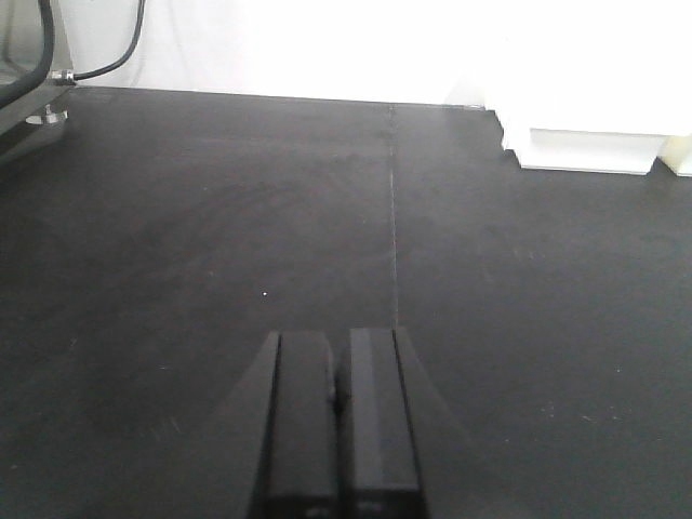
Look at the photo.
Input: how far is it point (423,20) to point (321,408)
Use millimetres. Roughly is fine. Reply in plain English.
Output: In the real scene, point (423,20) and point (321,408) are separated by 684 mm, point to point.
Input: how far is it point (83,147) to point (204,443)
Use millimetres. Roughly is fine. Reply in plain English.
Output: In the real scene, point (83,147) and point (204,443) are separated by 580 mm, point to point.
Input: how far is it point (334,402) to point (634,399)
Use millimetres. Roughly is fine. Reply in plain English.
Output: In the real scene, point (334,402) and point (634,399) are separated by 282 mm, point to point.
Input: Please report the distance between the lens and point (321,408). Use millimetres. Roughly is fine. Reply in plain English.
Output: From the viewpoint of this photo, point (321,408) is 87 mm away.
Input: which is nearer, point (415,385) or point (634,399)
Reply in plain English.
Output: Of the two, point (415,385) and point (634,399), the one nearest the camera is point (415,385).
